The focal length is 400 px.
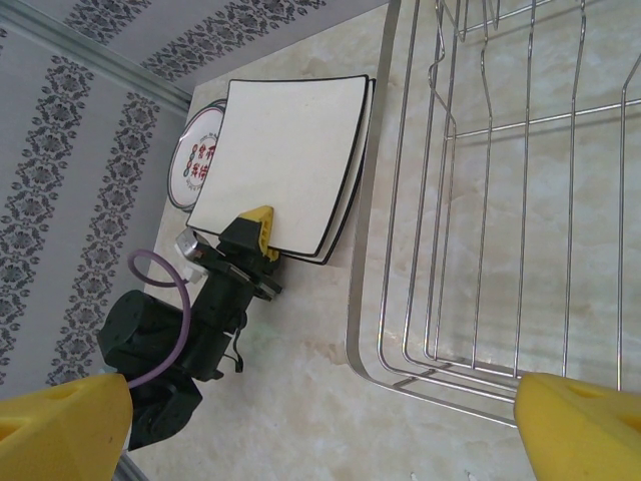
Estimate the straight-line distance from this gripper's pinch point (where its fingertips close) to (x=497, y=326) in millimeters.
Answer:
266

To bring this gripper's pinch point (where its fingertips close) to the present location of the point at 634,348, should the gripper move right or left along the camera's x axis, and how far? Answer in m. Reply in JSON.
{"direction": "right", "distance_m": 0.205}

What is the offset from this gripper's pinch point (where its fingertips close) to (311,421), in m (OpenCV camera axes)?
(-0.010, 0.153, 0.325)

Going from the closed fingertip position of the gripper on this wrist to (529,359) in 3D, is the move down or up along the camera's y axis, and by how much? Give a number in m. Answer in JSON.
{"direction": "down", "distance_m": 0.051}

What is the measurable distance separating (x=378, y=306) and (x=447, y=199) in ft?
0.406

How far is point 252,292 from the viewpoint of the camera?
1.472 feet

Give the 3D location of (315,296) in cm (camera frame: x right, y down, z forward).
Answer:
(-0.5, 5.9, 45.7)

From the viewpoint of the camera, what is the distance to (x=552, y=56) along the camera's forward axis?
0.334m

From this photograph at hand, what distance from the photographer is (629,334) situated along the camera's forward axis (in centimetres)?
25.9

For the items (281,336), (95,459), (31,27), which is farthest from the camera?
(31,27)

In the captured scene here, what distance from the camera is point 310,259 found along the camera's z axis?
0.445 meters

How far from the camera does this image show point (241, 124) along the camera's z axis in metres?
0.526

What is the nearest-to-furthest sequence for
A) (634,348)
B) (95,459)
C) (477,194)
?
(95,459) → (634,348) → (477,194)

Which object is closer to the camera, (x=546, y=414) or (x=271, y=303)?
(x=546, y=414)

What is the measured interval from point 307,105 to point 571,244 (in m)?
0.324

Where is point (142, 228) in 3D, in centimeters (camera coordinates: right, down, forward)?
(-37.5, -3.3, 82.8)

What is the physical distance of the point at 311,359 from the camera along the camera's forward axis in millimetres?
439

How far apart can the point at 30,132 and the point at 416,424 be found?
2.510 feet

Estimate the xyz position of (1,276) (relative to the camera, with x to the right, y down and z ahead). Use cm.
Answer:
(-54.3, 5.3, 66.3)

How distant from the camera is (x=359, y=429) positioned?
1.242 ft

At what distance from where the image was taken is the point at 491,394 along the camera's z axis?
251 mm

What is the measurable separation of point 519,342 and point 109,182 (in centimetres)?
77.0

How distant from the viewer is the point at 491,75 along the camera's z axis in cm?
36.9

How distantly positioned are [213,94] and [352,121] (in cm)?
41.7

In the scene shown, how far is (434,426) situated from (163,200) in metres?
0.727

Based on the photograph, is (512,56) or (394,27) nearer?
(394,27)

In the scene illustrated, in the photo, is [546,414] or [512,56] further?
[512,56]
